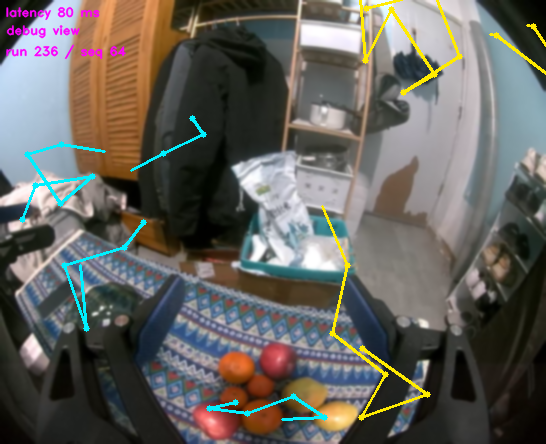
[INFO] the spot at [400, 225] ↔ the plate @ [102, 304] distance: 191 centimeters
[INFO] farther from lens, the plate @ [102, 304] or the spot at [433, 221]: the spot at [433, 221]
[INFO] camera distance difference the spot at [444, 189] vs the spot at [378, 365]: 94 centimeters
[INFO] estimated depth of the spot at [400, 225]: 150 centimeters
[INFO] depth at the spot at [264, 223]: 66 centimeters
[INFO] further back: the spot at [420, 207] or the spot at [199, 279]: the spot at [420, 207]
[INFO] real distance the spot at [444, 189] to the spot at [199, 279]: 187 centimeters
